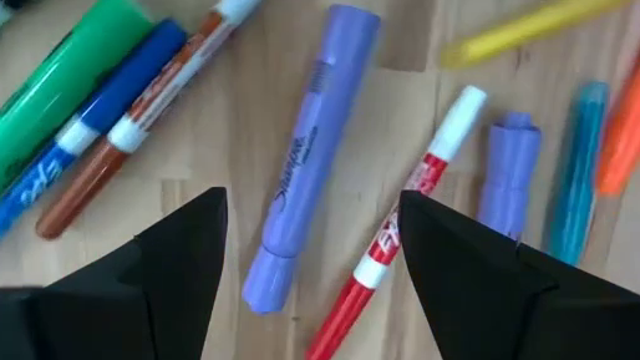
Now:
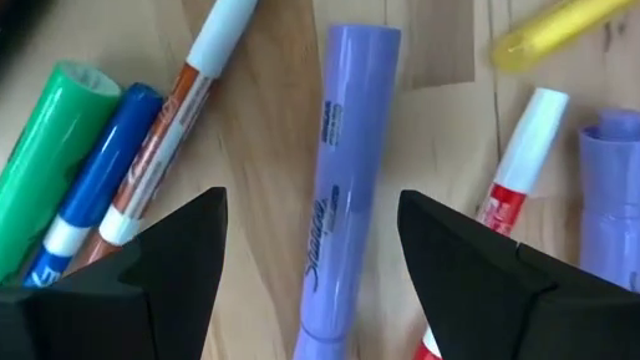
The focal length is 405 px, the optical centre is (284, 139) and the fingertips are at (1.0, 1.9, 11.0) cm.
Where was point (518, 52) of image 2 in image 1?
[459, 57]
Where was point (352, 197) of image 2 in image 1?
[325, 138]
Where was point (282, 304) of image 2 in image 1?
[245, 217]
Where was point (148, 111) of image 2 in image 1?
[174, 42]
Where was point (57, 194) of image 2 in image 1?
[80, 97]
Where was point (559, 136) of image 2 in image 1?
[476, 124]
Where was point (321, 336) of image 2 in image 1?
[277, 253]
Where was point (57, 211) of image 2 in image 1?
[75, 112]
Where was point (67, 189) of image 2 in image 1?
[88, 96]
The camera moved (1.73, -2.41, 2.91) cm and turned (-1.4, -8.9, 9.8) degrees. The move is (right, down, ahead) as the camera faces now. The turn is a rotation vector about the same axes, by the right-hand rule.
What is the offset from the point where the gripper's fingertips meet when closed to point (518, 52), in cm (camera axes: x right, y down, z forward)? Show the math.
Same point in image 1: (459, 57)
Lens distortion: small
Corrected for the turn = (459, 57) rotated by (1.4, 8.9, -9.8) degrees = (521, 3)
Disparity in y = 3 - 52 = -49 px
Pixels from centre = 3 - 139 = -136 px
Depth = (focal length × move down - pixels from centre × move ahead) / disparity = (405 × (-2.41) - (-136) × 2.91) / (-49) = (-976.05 - (-395.76)) / (-49) = -580.29 / (-49) = 11.8 cm
Right of the camera = (x - centre x) × depth / focal length = (518 - 284) × 11.8 / 405 = 6.8 cm
Down from the camera = (y - centre y) × depth / focal length = (52 - 139) × 11.8 / 405 = -2.5 cm
Offset = (right, down, depth) - fingertips = (6.8, -2.5, 11.8) - (1.0, 1.9, 11.0) = (5.8, -4.4, 0.8) cm
Is that point where the fingertips would close? no
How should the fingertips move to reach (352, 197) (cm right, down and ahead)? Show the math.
Same point in image 1: (325, 138)
Lens distortion: small
Corrected for the turn = (325, 138) rotated by (1.4, 8.9, -9.8) degrees = (388, 115)
Disparity in y = 115 - 197 = -82 px
Pixels from centre = 115 - 139 = -24 px
Depth = (focal length × move down - pixels from centre × move ahead) / disparity = (405 × (-2.41) - (-24) × 2.91) / (-82) = (-976.05 - (-69.84)) / (-82) = -906.21 / (-82) = 11.1 cm
Right of the camera = (x - centre x) × depth / focal length = (352 - 284) × 11.1 / 405 = 1.9 cm
Down from the camera = (y - centre y) × depth / focal length = (197 - 139) × 11.1 / 405 = 1.6 cm
Offset = (right, down, depth) - fingertips = (1.9, 1.6, 11.1) - (1.0, 1.9, 11.0) = (0.9, -0.3, 0.1) cm
Is that point where the fingertips would close? yes
